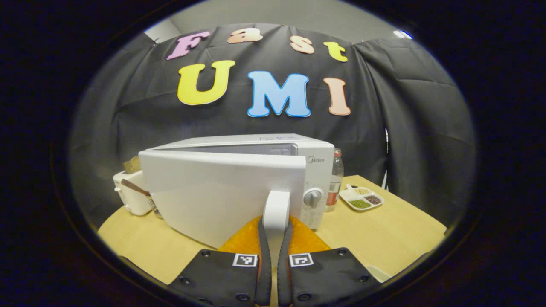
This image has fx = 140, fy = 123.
### Identify the one closer to the camera: the spot at pixel 279,212 or the white microwave oven near 315,170.
Pretty sure it's the spot at pixel 279,212.

### please estimate depth for the spot at pixel 321,120
About 75.5cm from the camera.

### Range to the spot at pixel 165,183?
It's about 15.7cm away.

### Under 35cm from the camera, the spot at pixel 247,53? (yes/no)
No

### Depth reading at the spot at pixel 276,64?
65.6cm or so.

### Give the depth of the spot at pixel 326,115 relative to the camera.
Looks like 75.8cm.

### camera to the spot at pixel 164,195 distance pls
That's 16.7cm.

